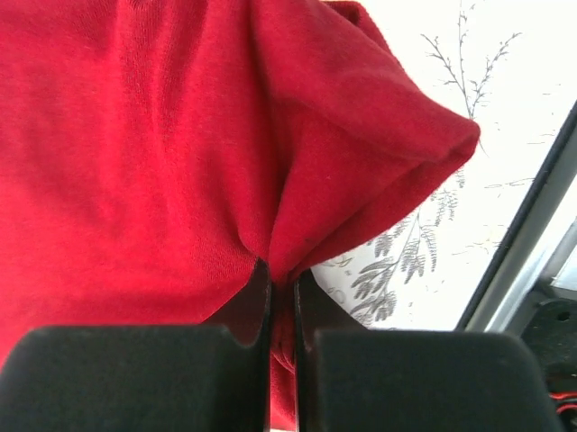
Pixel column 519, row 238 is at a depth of 7 in.
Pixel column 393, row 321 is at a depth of 7 in.
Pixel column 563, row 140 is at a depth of 6 in.
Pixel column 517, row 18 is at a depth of 5 in.
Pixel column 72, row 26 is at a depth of 5 in.
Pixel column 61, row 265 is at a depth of 6 in.
